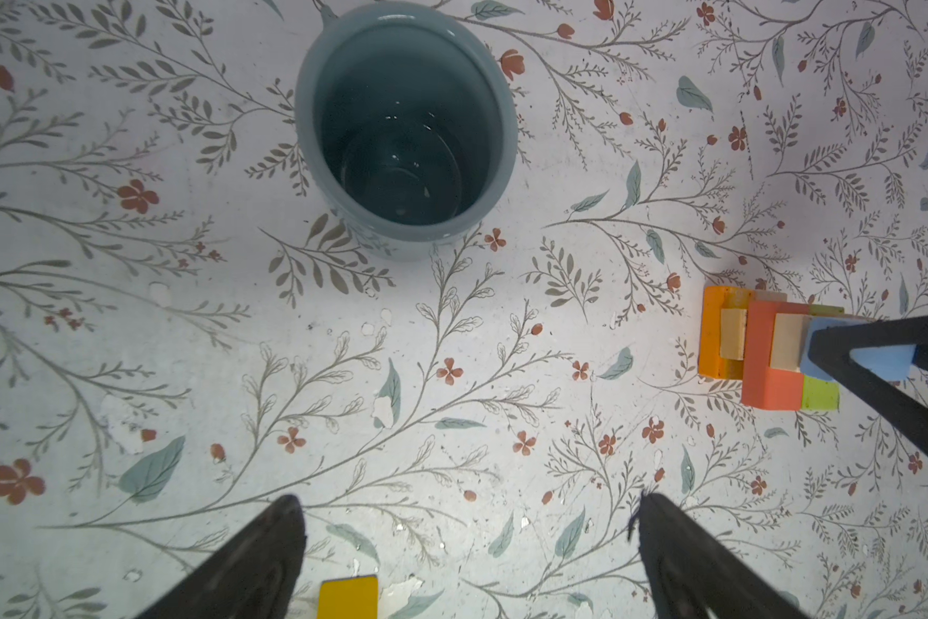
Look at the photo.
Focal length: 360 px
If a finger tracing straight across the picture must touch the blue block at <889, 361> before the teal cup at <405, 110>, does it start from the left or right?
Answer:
Right.
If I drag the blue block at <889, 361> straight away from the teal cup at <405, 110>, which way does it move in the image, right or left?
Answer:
Right.
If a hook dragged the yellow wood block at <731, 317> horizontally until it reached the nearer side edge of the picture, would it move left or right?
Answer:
Right.
